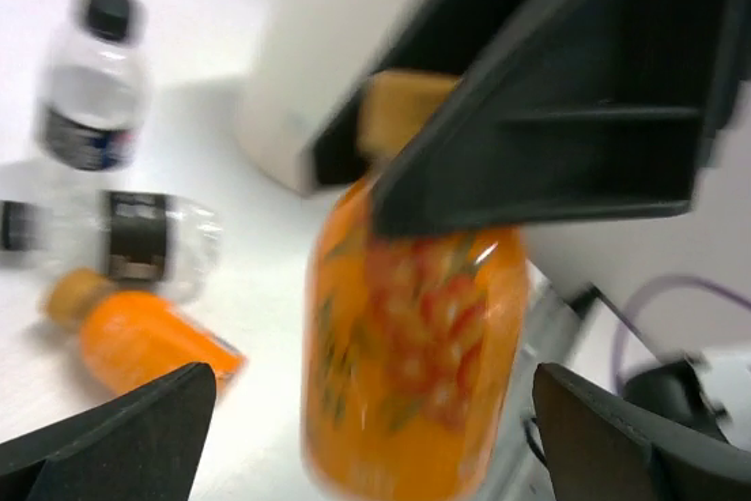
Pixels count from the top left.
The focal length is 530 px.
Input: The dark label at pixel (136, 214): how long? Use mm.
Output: 58 mm or so.
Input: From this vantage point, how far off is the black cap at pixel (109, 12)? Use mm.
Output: Somewhere near 290 mm.
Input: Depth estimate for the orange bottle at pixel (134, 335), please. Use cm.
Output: The depth is 30.7 cm.
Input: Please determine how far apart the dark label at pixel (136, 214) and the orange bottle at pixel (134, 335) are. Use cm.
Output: I'd say 8.7 cm.
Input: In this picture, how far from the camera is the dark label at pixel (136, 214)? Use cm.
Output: Estimated at 34.4 cm.
